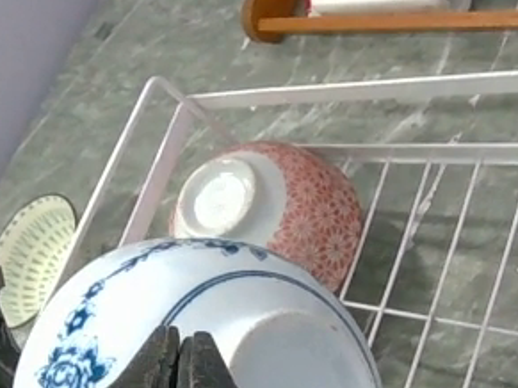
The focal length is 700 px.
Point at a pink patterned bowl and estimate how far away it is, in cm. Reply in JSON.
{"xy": [275, 198], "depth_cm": 36.0}
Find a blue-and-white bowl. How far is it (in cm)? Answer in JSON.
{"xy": [294, 349], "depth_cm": 17.9}
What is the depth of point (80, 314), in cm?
18.4
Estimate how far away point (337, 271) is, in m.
0.368
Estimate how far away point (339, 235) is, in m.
0.366
